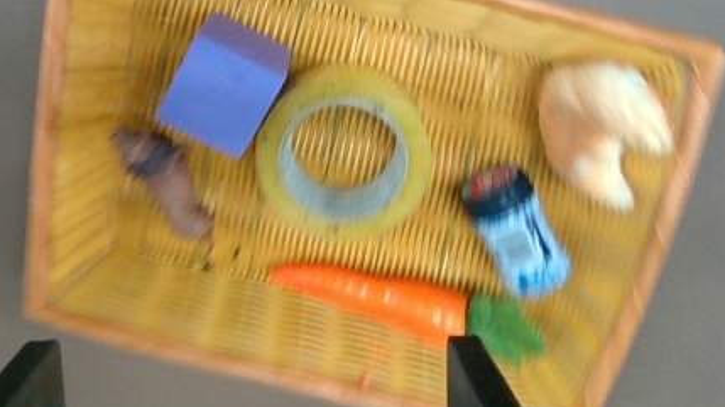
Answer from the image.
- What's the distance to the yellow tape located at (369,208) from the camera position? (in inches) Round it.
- Approx. 17 in.
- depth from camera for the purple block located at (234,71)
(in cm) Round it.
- Approx. 39 cm.
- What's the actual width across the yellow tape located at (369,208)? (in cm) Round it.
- Approx. 11 cm.
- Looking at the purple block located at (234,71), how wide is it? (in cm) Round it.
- Approx. 6 cm.
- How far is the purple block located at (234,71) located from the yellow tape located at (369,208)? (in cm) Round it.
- Approx. 13 cm.
